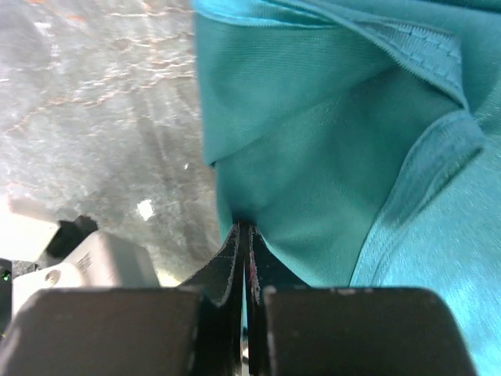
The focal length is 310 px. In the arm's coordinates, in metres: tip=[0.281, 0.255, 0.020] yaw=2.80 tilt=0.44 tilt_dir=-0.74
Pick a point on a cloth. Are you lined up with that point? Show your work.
Cloth: at (352, 117)
Where the gripper would land: (250, 221)
Offset right in the picture ≈ 0.037 m
Offset up in the picture ≈ 0.064 m
Picture right, in the arm's axes = (cos(yaw), sin(yaw)) = (cos(2.80), sin(2.80)) = (-0.942, 0.335)
Picture up, in the arm's axes = (-sin(yaw), cos(yaw)) = (-0.335, -0.942)
Move = offset right · picture right + offset up · picture up = 0.037 · (-0.942, 0.335) + 0.064 · (-0.335, -0.942) = (-0.056, -0.048) m
Goal = tip + move = (0.281, 0.255) + (-0.056, -0.048) = (0.225, 0.207) m
Length of the move = √((-0.056)² + (-0.048)²) = 0.074 m
Lined up (within 0.02 m)? 0.074 ≥ 0.02, so no
